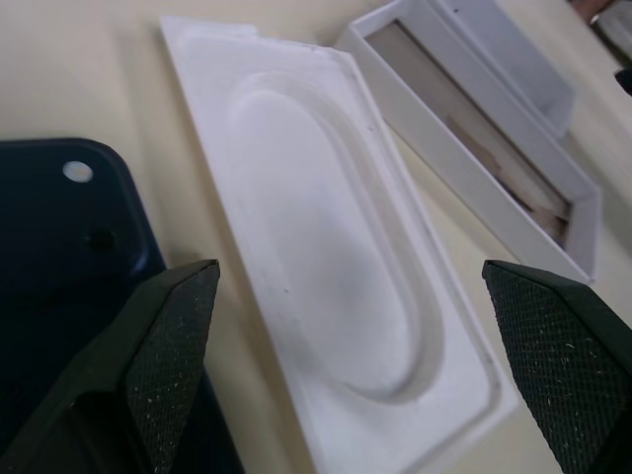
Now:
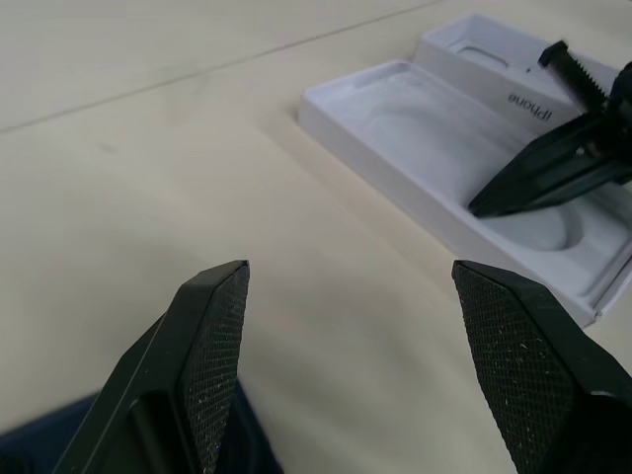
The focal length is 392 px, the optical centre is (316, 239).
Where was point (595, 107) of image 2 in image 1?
moved
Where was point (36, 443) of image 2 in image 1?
on the gripper
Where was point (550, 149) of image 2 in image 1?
moved
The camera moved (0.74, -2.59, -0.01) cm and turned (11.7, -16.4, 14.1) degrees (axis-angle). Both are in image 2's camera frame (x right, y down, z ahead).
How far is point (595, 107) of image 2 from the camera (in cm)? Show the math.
Match in image 1: it moved, so can't triangulate
Depth ≈ 18.1 cm
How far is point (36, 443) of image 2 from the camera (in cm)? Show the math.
Match in image 1: it moves with the camera, so can't triangulate
Depth ≈ 10.3 cm
